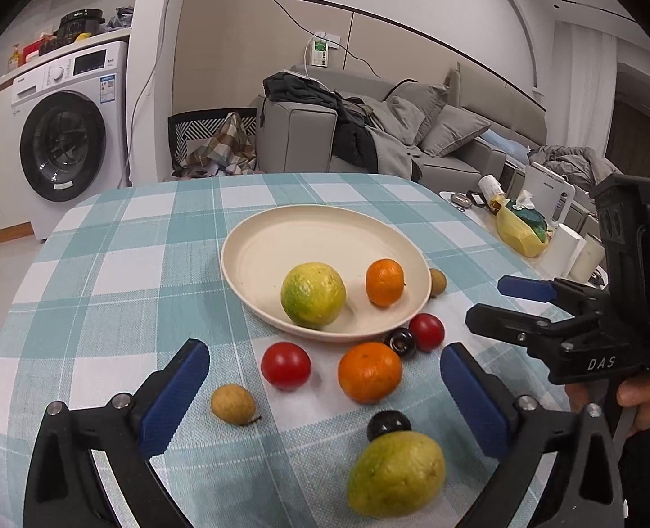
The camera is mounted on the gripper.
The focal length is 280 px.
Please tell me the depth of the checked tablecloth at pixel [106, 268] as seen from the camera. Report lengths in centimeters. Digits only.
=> 22.3
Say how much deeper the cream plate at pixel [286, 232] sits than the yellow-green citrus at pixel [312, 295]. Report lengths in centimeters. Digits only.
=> 12.8
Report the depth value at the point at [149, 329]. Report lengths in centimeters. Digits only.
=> 18.3
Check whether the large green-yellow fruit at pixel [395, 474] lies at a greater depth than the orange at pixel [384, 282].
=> no
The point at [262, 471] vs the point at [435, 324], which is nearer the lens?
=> point at [262, 471]
